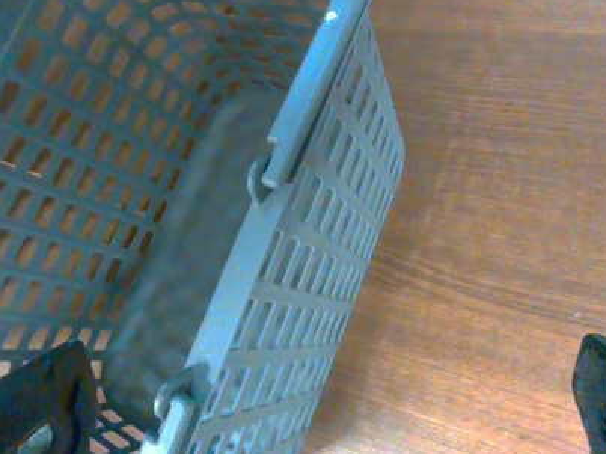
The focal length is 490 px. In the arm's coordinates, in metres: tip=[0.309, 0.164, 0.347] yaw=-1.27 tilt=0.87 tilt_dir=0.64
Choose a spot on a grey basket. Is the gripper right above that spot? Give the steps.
Grey basket: pixel (127, 204)
Where the gripper would land: (492, 370)
Offset right in the image ≈ -0.325 m
Offset up in the image ≈ 0.152 m
Image right, in the arm's axes = (cos(yaw), sin(yaw)) = (cos(-1.27), sin(-1.27)) = (0.296, -0.955)
Image up, in the arm's axes = (-sin(yaw), cos(yaw)) = (0.955, 0.296)
Move = offset right × image right + offset up × image up = -0.325 × (0.296, -0.955) + 0.152 × (0.955, 0.296) = (0.049, 0.355) m
New position = tip + move = (0.309, 0.164) + (0.049, 0.355) = (0.358, 0.519) m
Length of the move = √(0.049² + 0.355²) = 0.358 m
Lined up (within 0.02 m)? 0.358 ≥ 0.02, so no
